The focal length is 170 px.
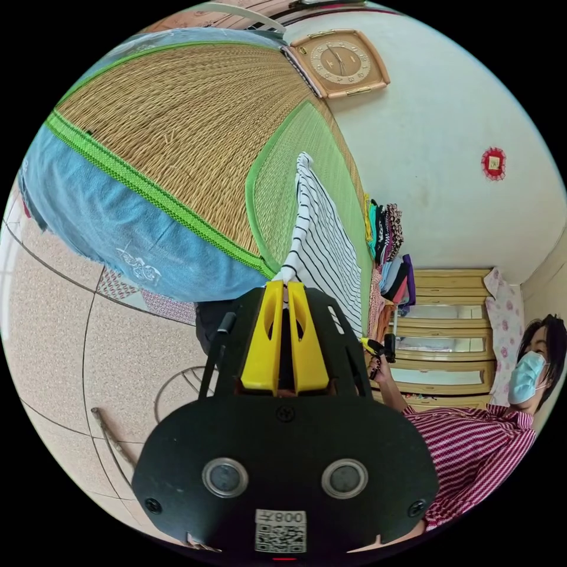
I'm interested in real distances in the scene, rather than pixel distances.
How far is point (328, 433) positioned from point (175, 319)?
0.71 meters

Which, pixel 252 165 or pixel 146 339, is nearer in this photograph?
pixel 252 165

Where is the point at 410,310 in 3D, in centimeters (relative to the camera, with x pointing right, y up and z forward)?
(141.4, -25.0, 157.6)

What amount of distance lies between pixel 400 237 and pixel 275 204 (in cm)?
98.2

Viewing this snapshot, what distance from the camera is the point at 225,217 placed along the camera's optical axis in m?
0.16

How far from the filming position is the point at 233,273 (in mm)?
197

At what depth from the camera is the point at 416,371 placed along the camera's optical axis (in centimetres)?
132.0

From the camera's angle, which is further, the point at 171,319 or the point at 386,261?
the point at 386,261

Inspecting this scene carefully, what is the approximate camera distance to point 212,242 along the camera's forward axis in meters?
0.14

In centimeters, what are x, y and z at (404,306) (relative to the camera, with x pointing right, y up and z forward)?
(129.5, -20.1, 153.7)

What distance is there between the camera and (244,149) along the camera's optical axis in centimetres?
17.4

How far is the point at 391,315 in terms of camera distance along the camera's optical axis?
5.174 feet

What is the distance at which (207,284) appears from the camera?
0.686 ft

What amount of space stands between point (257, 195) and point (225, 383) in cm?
20.9

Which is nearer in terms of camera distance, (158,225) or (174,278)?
(158,225)

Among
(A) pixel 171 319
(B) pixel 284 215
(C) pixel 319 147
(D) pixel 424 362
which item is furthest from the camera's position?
(D) pixel 424 362

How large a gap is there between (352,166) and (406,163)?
383 mm

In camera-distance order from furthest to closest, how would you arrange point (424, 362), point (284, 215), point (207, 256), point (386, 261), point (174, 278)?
point (424, 362) → point (386, 261) → point (284, 215) → point (174, 278) → point (207, 256)

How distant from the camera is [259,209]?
0.646ft

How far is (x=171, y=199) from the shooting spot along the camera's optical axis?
10.6 cm

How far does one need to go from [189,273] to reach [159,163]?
0.13 metres

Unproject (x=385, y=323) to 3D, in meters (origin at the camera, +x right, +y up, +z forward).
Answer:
(1.008, -0.361, 1.491)

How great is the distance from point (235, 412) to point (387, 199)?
145.5cm
